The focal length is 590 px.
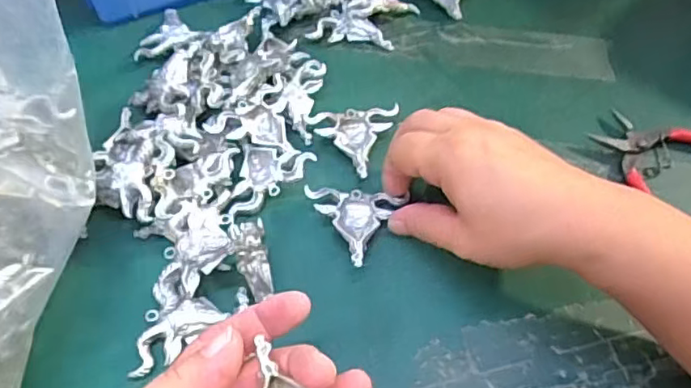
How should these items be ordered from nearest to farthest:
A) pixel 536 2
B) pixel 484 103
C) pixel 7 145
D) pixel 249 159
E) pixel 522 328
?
pixel 7 145 < pixel 522 328 < pixel 249 159 < pixel 484 103 < pixel 536 2

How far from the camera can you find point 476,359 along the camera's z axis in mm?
305

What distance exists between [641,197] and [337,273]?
0.16 meters

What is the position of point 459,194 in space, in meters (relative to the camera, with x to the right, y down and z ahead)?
(0.055, 0.000, 0.288)

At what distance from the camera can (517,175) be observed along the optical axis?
10.91 inches

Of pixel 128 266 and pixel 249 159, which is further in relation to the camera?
pixel 249 159

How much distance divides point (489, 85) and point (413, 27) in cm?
7.6

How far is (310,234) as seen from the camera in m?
0.34

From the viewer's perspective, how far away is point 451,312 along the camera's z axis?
319mm

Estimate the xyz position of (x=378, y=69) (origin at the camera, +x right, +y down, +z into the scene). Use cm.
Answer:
(2.3, -8.9, 42.1)

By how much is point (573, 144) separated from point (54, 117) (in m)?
0.31

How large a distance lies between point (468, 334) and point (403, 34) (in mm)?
233

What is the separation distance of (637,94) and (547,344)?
20.4 centimetres

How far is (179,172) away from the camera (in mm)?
354

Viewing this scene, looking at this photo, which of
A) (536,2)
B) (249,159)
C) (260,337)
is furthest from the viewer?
(536,2)

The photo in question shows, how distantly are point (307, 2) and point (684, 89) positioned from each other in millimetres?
278

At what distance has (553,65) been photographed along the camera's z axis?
0.42 meters

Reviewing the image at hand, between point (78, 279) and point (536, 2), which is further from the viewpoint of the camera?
point (536, 2)

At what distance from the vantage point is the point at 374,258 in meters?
0.34

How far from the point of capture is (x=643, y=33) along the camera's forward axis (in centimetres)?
44.7

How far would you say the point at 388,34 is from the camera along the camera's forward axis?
44.0cm

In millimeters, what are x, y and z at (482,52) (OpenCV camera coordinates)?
(100, -104, 432)

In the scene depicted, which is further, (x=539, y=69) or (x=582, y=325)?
(x=539, y=69)
